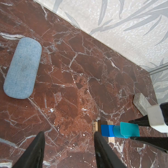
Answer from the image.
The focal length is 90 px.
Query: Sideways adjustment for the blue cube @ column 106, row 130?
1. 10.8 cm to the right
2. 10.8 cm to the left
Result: 1.
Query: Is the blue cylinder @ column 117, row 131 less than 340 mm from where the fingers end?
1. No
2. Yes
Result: 2.
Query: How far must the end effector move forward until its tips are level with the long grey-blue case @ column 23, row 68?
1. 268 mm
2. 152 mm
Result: 2.
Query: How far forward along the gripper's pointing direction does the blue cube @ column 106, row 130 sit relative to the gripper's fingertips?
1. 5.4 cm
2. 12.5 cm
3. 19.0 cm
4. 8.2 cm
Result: 2.
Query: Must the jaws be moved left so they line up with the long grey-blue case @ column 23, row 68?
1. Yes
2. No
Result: 1.
